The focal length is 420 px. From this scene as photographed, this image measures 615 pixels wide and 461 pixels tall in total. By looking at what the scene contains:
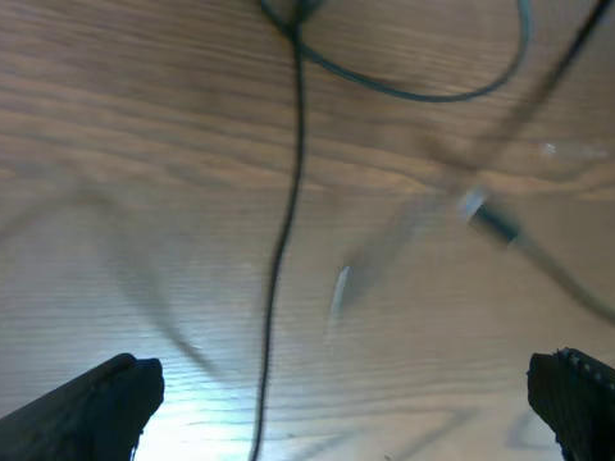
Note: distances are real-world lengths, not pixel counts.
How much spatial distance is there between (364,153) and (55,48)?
20.2 cm

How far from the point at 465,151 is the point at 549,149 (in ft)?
0.297

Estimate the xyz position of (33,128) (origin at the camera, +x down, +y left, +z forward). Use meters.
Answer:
(-0.059, 0.157, 0.253)

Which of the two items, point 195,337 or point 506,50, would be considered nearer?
point 195,337

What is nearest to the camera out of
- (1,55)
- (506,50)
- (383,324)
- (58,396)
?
(58,396)

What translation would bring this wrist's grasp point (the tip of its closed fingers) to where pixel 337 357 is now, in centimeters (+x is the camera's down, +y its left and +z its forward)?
(5.9, -1.4, 20.7)

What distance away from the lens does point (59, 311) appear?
0.257m

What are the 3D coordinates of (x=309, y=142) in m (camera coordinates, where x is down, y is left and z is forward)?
(-0.062, -0.002, 0.296)

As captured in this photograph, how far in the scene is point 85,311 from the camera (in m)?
0.260

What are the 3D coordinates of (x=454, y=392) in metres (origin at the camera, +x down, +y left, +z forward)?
(0.132, -0.120, 0.328)

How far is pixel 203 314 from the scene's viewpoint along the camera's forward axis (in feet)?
0.912

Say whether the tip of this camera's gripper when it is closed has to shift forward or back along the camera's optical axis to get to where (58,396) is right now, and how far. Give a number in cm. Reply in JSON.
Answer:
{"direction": "back", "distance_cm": 2.1}

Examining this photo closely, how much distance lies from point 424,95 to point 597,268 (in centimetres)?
23.8

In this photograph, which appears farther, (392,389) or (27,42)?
(392,389)

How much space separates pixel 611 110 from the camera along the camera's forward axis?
375 millimetres

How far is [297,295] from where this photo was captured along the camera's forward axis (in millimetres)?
294

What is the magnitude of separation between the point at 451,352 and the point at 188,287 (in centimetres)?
20.9

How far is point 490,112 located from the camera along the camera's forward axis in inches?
13.25

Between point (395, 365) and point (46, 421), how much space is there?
0.279m

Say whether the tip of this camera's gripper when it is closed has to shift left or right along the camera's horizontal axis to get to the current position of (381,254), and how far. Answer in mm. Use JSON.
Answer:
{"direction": "right", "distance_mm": 48}

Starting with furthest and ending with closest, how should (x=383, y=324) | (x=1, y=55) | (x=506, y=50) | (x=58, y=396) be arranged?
(x=506, y=50), (x=383, y=324), (x=1, y=55), (x=58, y=396)

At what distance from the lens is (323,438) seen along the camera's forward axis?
299 millimetres

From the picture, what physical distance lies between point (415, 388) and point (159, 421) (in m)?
0.184

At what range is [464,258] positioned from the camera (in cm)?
33.0

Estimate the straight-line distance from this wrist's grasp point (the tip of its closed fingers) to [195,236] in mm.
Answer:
201

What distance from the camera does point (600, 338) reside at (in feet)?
1.218

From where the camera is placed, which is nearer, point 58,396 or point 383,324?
point 58,396
